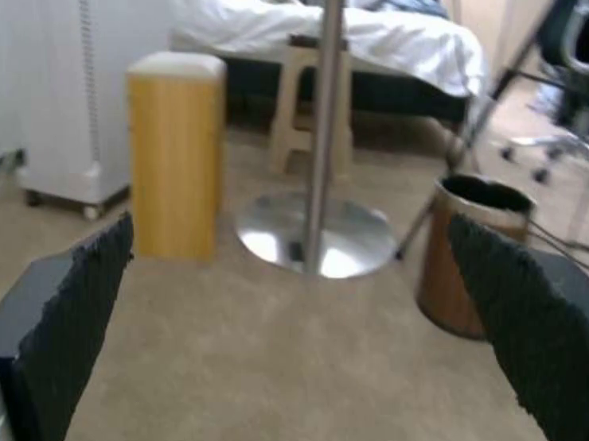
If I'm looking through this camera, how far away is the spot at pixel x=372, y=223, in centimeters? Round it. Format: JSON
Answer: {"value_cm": 143}
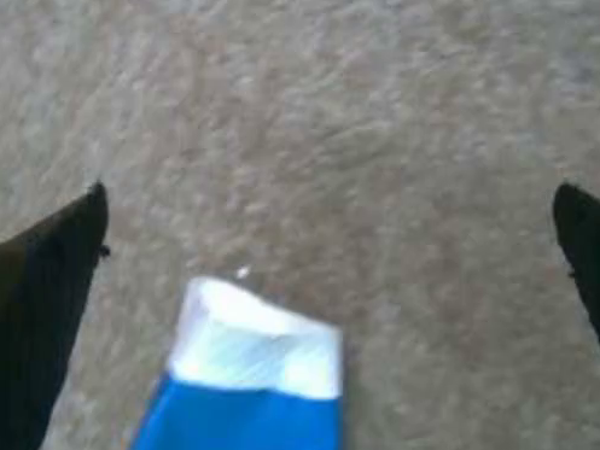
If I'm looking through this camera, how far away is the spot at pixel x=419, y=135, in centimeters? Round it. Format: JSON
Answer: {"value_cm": 18}
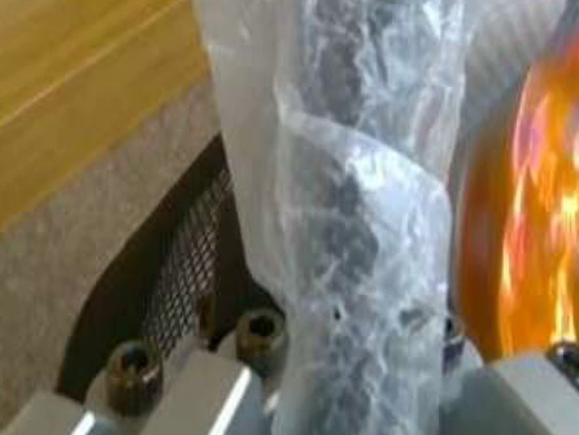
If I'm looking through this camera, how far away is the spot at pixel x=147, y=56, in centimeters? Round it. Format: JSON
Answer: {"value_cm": 46}
